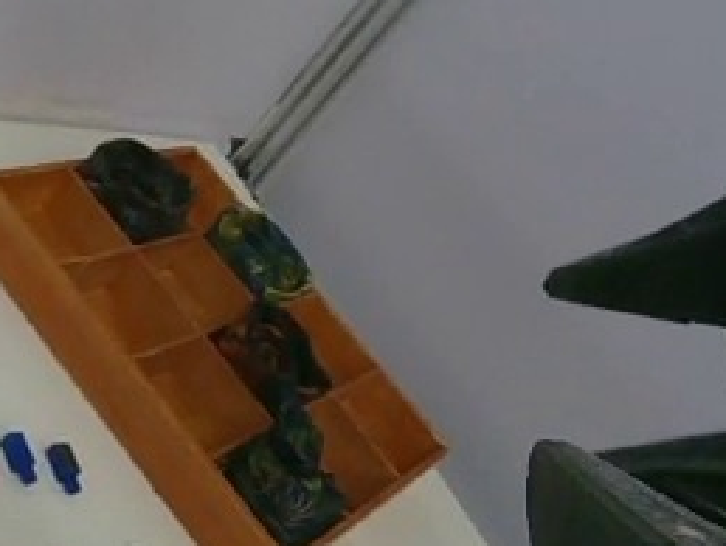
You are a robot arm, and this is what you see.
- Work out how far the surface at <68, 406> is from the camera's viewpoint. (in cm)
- ~71.5 centimetres
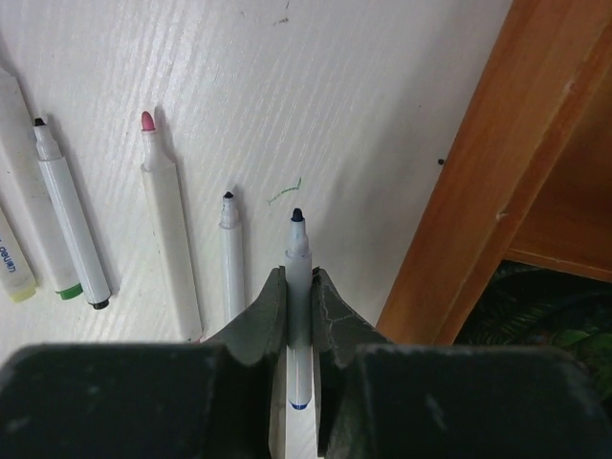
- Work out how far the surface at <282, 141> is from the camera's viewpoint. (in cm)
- ~13.5 centimetres
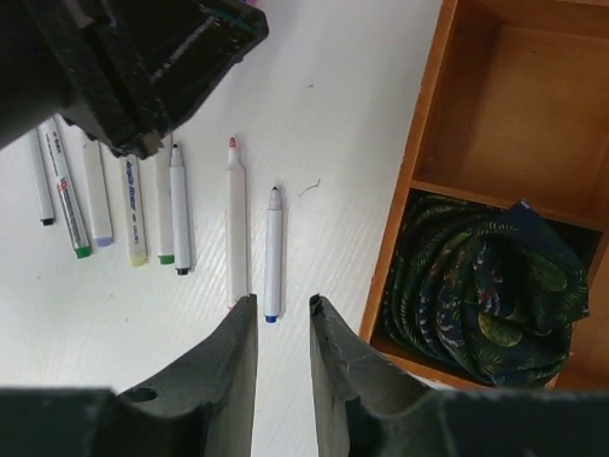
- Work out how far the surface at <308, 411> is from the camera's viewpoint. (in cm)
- ~30.1 centimetres
